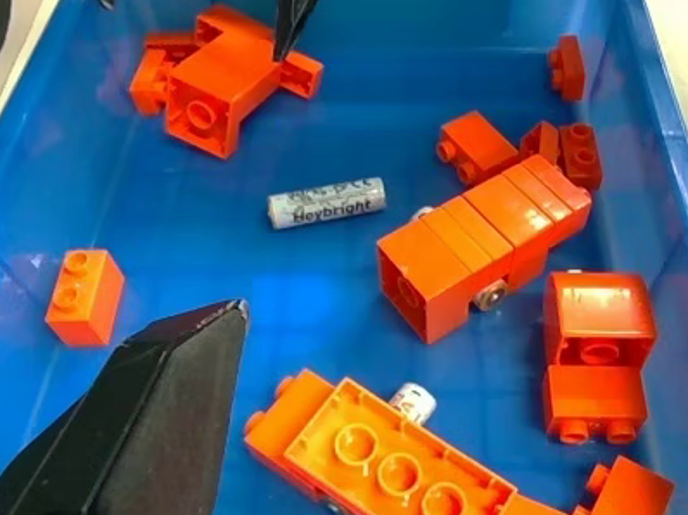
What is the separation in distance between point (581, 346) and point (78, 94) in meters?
0.205

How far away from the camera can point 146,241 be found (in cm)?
27.1

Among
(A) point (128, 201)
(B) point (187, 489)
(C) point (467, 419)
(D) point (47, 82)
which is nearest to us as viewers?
(B) point (187, 489)

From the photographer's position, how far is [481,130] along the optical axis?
27.4cm

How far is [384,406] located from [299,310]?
65 millimetres

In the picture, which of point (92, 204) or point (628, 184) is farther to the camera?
point (92, 204)

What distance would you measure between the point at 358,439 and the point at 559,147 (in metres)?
0.150

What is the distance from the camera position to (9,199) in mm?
225

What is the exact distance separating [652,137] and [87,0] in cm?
22.0

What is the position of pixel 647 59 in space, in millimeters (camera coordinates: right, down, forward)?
(106, -70, 231)

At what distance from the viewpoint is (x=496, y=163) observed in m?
0.262

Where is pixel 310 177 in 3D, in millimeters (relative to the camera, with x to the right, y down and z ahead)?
(-13, -33, 284)

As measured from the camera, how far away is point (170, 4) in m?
0.322

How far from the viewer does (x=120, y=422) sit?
6.7 centimetres

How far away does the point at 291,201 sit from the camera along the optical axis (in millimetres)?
261

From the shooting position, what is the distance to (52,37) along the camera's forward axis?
26.4cm

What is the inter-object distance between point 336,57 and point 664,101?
6.33 inches

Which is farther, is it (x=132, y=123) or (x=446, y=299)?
(x=132, y=123)

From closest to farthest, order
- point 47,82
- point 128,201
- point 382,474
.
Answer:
point 382,474 → point 47,82 → point 128,201

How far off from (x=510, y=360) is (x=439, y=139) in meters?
0.109

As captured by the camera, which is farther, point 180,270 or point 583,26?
point 583,26

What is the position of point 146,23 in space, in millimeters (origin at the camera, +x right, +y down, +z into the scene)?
(-89, -106, 325)

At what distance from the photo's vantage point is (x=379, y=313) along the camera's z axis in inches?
9.51
